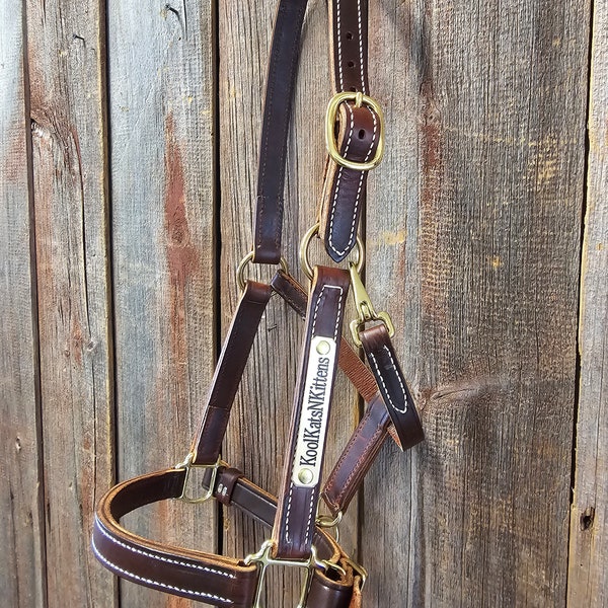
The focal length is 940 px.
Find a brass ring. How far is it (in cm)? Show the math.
Pixel: (307, 243)
Endpoints: (300, 249), (364, 254)
Span in pixels = sqrt((364 - 300)^2 + (254 - 249)^2) = 64 px
Physical span ≈ 4.5 cm
Depth = focal length * physical span / span in pixels = 940 * 4.5 / 64 = 66.1 cm
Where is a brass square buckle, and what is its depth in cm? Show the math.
Pixel: (331, 127)
Endpoints: (347, 91), (358, 170)
Span in pixels = sqrt((358 - 347)^2 + (170 - 91)^2) = 80 px
Physical span ≈ 5.5 cm
Depth = focal length * physical span / span in pixels = 940 * 5.5 / 80 = 64.6 cm
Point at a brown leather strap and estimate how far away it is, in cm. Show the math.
Pixel: (311, 414)
Endpoints: (289, 558), (331, 269)
Span in pixels = sqrt((331 - 289)^2 + (558 - 269)^2) = 292 px
Physical span ≈ 20.1 cm
Depth = focal length * physical span / span in pixels = 940 * 20.1 / 292 = 64.7 cm
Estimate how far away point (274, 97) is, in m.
0.755
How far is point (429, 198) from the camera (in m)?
0.698
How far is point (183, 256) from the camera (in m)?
0.851
